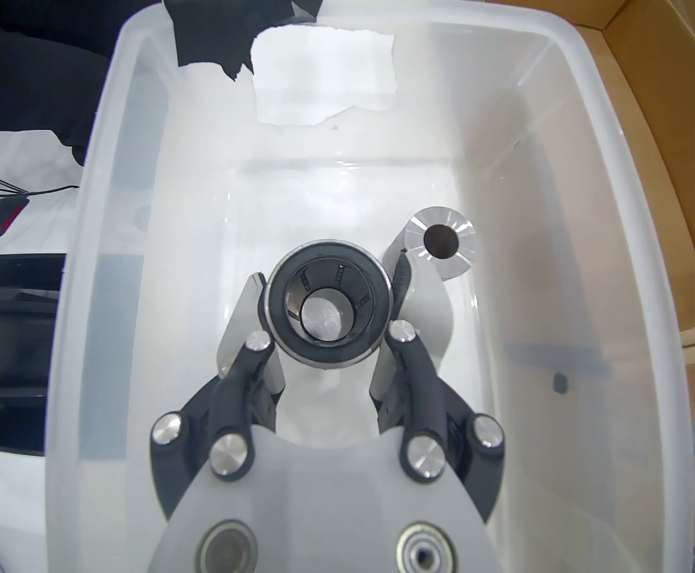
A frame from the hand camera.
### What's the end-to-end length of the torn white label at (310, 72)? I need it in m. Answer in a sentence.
Physically, the torn white label at (310, 72) is about 0.070 m in length.

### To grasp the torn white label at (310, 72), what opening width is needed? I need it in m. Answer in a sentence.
Width-wise, the torn white label at (310, 72) comes in at 0.046 m.

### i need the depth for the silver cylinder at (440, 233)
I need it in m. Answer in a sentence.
The silver cylinder at (440, 233) lies at roughly 0.130 m from the camera.

